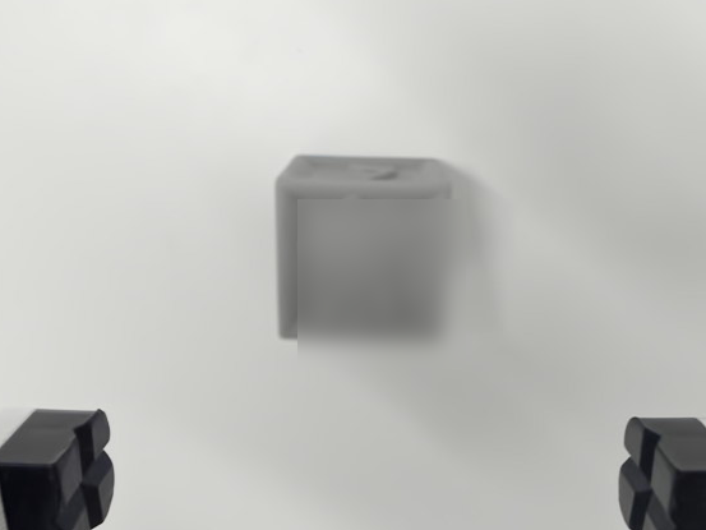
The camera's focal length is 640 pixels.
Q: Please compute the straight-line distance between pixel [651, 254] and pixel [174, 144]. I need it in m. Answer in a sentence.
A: I'd say 0.194 metres.
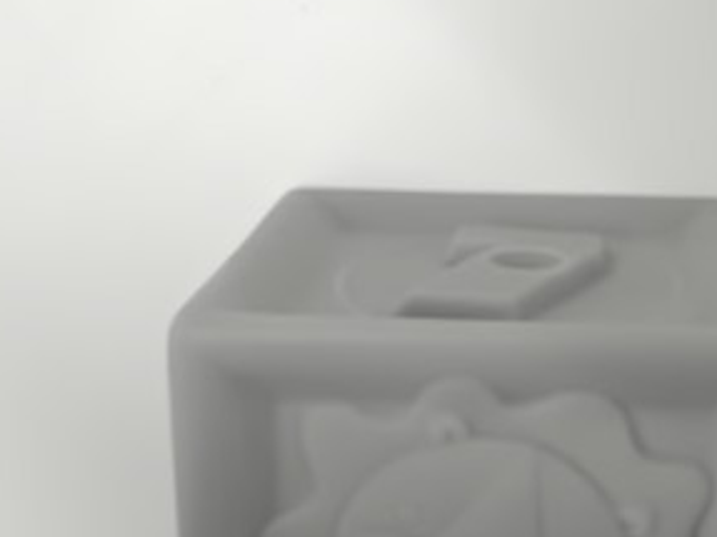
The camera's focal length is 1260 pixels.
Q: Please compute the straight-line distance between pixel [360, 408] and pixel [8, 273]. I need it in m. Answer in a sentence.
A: I'd say 0.075 metres.
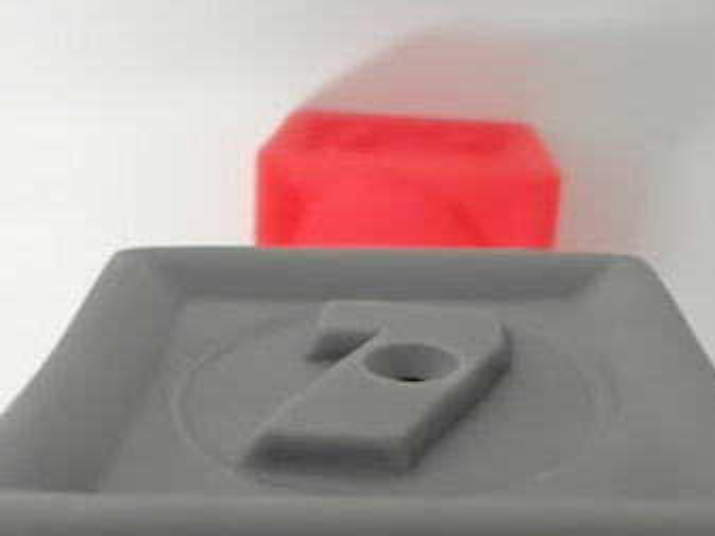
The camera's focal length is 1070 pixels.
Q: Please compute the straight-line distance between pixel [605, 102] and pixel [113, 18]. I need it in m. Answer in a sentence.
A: I'd say 0.108 metres.
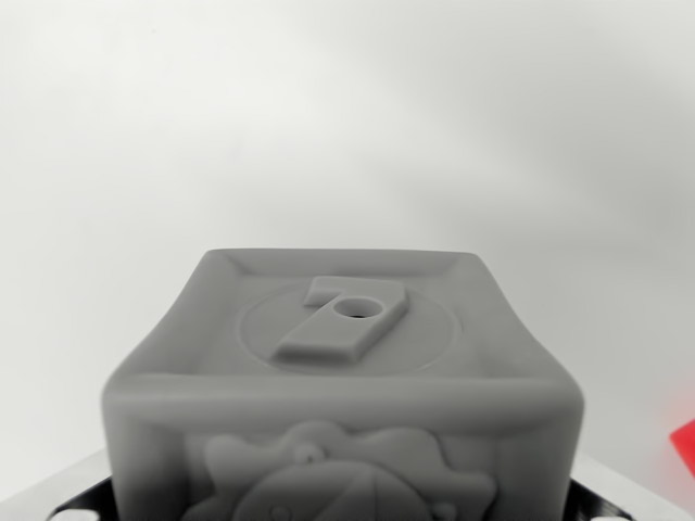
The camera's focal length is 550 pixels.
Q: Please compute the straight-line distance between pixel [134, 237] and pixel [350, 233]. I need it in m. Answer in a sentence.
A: I'd say 0.097 metres.
